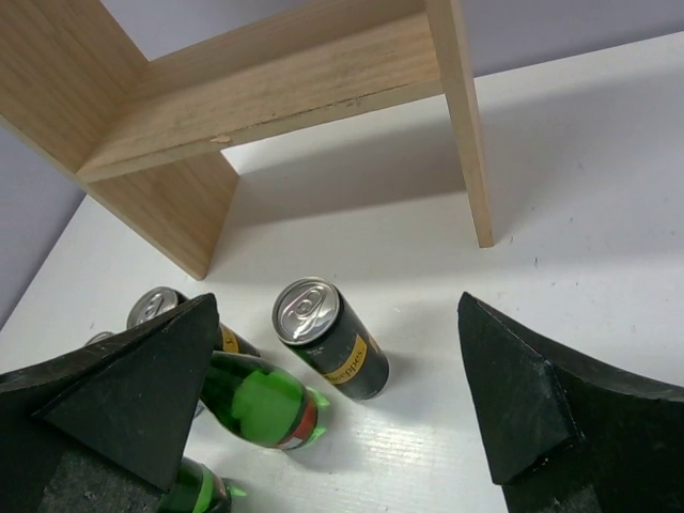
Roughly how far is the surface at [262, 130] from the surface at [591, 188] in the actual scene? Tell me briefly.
The straight-line distance between the surface at [262, 130] and the surface at [591, 188] is 34.4 cm.
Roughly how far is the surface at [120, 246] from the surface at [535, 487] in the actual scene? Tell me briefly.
The straight-line distance between the surface at [120, 246] and the surface at [535, 487] is 75.6 cm.
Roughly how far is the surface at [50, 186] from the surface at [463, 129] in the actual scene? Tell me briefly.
The straight-line distance between the surface at [50, 186] and the surface at [463, 129] is 82.6 cm.
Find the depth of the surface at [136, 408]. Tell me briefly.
Measured from the camera, the surface at [136, 408] is 9.5 cm away.
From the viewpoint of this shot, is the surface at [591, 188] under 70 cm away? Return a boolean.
true
